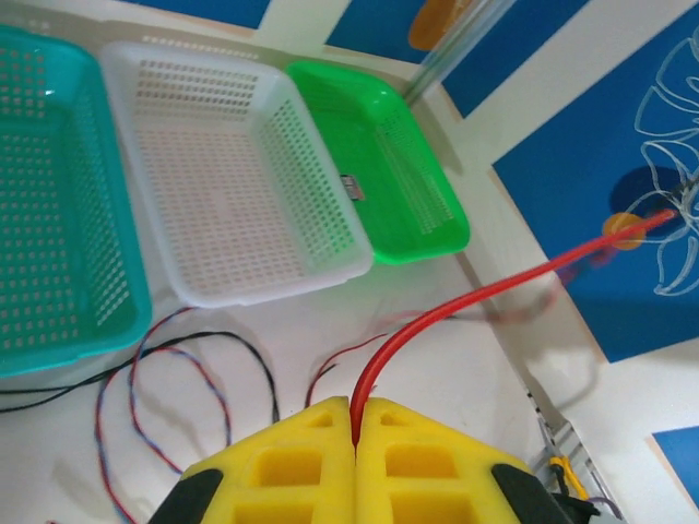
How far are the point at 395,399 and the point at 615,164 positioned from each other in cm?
50.8

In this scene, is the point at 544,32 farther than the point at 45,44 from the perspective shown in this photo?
Yes

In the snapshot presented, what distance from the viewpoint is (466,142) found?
0.87m

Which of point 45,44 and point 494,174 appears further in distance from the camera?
point 494,174

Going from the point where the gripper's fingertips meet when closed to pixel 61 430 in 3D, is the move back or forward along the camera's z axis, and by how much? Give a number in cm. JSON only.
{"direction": "forward", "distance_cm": 29.5}

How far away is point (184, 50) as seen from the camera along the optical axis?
0.55 m

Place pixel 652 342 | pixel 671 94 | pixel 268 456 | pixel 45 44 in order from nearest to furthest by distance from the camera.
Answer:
pixel 268 456, pixel 45 44, pixel 671 94, pixel 652 342

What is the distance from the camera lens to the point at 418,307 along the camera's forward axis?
2.372 ft

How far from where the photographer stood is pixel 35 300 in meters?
0.42

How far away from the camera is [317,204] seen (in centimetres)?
61.3

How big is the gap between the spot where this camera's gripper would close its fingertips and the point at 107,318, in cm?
39.9

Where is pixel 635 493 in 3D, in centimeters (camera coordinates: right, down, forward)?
(49.6, 40.5, 74.1)

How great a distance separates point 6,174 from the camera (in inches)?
18.12

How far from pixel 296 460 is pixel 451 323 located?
2.315ft

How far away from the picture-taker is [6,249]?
1.404 feet

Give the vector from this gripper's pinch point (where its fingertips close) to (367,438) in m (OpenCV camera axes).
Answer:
(0.001, -0.005, -0.021)

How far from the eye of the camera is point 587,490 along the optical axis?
2.425 ft

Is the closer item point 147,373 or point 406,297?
point 147,373

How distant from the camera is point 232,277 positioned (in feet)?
1.81

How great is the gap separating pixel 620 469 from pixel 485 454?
89.2 centimetres

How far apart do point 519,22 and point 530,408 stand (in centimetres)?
68.5

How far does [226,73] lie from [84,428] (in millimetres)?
470

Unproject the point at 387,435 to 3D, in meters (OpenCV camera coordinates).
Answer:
(0.006, 0.030, 0.074)

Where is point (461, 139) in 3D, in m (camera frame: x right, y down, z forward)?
(0.227, -0.249, 0.873)

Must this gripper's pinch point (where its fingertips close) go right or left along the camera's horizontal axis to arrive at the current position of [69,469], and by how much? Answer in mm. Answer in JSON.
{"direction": "left", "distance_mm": 252}

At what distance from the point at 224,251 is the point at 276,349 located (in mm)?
145

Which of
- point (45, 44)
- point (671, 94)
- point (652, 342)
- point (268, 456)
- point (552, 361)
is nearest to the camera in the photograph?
point (268, 456)
